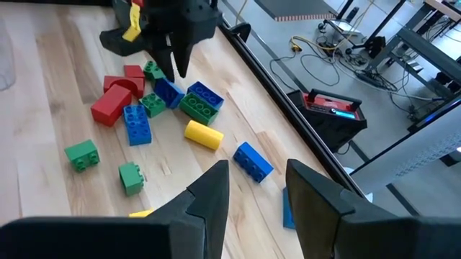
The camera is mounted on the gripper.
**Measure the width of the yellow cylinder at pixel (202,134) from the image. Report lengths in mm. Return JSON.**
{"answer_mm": 30}

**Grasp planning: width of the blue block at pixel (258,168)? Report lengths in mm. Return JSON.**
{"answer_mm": 35}

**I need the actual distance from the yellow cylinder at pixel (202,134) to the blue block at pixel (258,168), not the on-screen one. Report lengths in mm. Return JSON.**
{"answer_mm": 105}

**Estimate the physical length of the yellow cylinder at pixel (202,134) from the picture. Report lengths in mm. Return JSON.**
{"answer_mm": 58}

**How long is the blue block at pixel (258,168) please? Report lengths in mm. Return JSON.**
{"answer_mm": 61}

